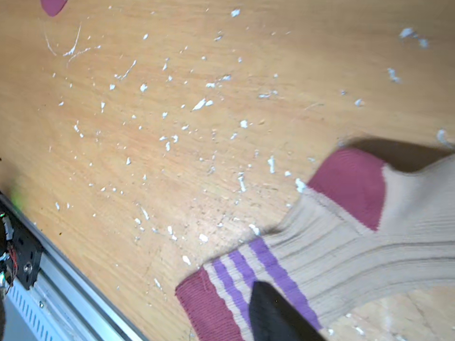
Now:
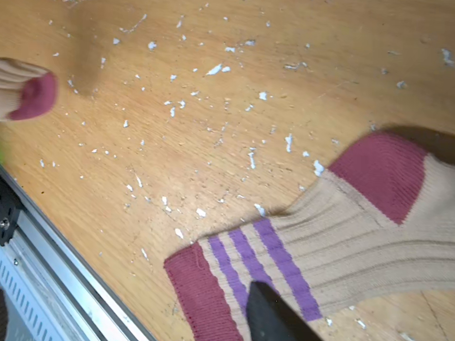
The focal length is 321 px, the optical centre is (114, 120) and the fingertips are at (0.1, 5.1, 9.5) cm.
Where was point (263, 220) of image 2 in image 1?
[258, 239]
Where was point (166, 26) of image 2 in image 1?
[153, 69]
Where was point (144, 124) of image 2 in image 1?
[144, 160]
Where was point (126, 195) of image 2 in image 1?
[135, 228]
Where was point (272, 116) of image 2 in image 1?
[254, 141]
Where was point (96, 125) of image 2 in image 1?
[102, 164]
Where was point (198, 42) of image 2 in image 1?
[183, 81]
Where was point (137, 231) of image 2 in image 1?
[149, 262]
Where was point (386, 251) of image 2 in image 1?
[368, 257]
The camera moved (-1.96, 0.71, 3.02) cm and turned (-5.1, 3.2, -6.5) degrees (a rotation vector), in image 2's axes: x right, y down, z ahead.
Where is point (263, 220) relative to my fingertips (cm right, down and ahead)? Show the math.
In image 1: (258, 239)
Lens distortion: small
Corrected for the turn = (258, 239) rotated by (5.1, -3.2, 6.5) degrees = (221, 219)
Shift in x = 221 - 263 = -42 px
Pixels from centre = 221 - 114 = 107 px
Depth = (focal length · move right - pixels from centre · move ahead) / shift = (321 · (-1.96) - 107 · 3.02) / (-42) = (-629.16 - 323.14) / (-42) = -952.3 / (-42) = 22.7 cm
Right of the camera ≈ 10.6 cm
Down from the camera ≈ 6.6 cm
From the fingertips = (right, down, depth) - fingertips = (10.6, 6.6, 22.7) - (0.1, 5.1, 9.5) = (10.5, 1.5, 13.2) cm
Is that point where the fingertips would close? no
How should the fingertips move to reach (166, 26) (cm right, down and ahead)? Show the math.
In image 1: (153, 69)
Lens distortion: small
Corrected for the turn = (153, 69) rotated by (5.1, -3.2, 6.5) degrees = (143, 43)
Shift in x = 143 - 166 = -23 px
Pixels from centre = 143 - 114 = 29 px
Depth = (focal length · move right - pixels from centre · move ahead) / shift = (321 · (-1.96) - 29 · 3.02) / (-23) = (-629.16 - 87.58) / (-23) = -716.74 / (-23) = 31.2 cm
Right of the camera ≈ 5.0 cm
Down from the camera ≈ -8.6 cm
From the fingertips = (right, down, depth) - fingertips = (5.0, -8.6, 31.2) - (0.1, 5.1, 9.5) = (4.9, -13.7, 21.7) cm
Is that point where the fingertips would close? no
